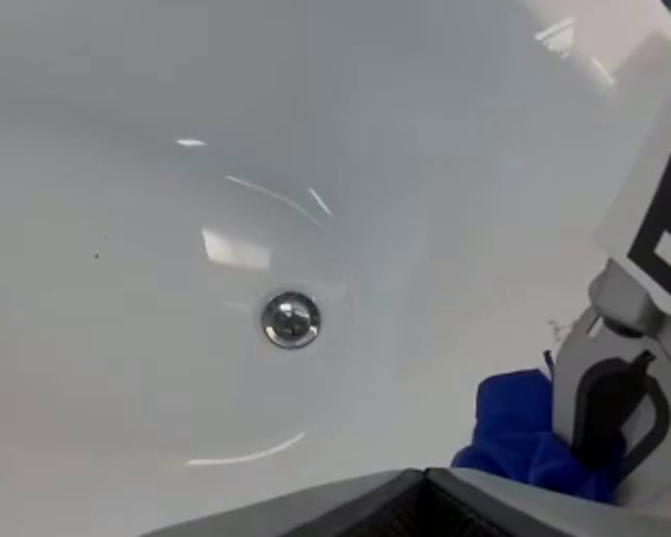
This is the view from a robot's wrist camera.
Query: Measure how far the spot at x=512, y=422 and the spot at x=638, y=141 are from each other. Report lengths in cm. Roughly is fine. Tell me briefly.
Result: ~24 centimetres
Query: The spot at x=363, y=93 — depth (cm)? Roughly is fine. Tell me briefly.
Result: It's roughly 31 centimetres from the lens.
Query: Tell me the depth offset from the spot at x=581, y=374 to the spot at x=512, y=422. Report lengths in cm. Roughly is fine. Tell me briefly.
Result: About 4 centimetres.
Query: Quick one: depth of the spot at x=638, y=141 (cm)? Roughly is fine. Tell me briefly.
Result: Somewhere near 17 centimetres.
